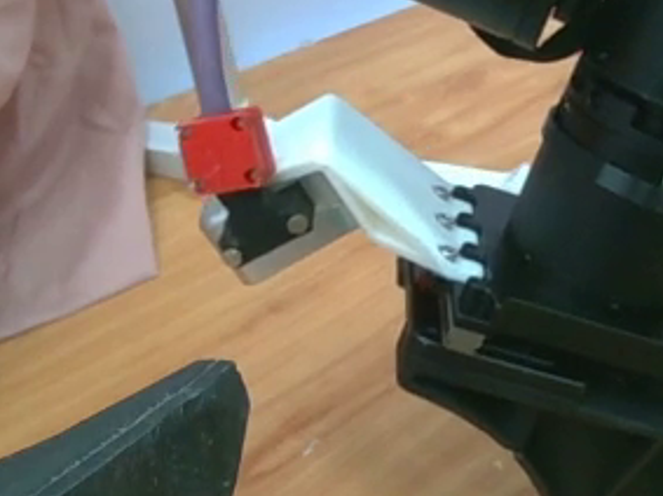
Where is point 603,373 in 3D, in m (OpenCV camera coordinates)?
(0.075, 0.035, 0.270)

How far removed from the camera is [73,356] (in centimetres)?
48.7

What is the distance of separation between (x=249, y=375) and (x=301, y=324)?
3.9 centimetres

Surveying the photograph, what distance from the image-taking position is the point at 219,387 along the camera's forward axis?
144 mm

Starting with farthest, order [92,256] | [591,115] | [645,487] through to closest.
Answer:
[92,256], [645,487], [591,115]

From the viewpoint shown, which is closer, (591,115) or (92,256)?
(591,115)

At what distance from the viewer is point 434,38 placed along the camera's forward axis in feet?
2.48

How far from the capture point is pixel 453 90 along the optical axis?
671mm

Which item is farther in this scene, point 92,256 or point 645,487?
point 92,256

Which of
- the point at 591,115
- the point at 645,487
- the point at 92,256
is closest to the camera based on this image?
the point at 591,115

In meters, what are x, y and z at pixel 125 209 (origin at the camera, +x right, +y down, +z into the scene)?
(-0.104, -0.020, 0.567)

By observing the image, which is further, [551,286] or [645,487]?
[645,487]

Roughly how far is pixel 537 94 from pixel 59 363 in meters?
0.34

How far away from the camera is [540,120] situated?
61.8 centimetres

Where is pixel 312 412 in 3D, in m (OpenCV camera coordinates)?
(-0.006, 0.068, 0.426)

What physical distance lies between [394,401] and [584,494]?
5.29 inches

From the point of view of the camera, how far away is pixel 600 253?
259mm

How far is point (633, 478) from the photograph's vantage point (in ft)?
0.96

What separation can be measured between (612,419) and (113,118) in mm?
410

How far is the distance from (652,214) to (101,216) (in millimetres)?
371

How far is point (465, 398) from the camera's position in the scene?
0.28m

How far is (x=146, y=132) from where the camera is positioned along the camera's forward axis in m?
0.62

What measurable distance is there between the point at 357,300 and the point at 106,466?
38.1 centimetres
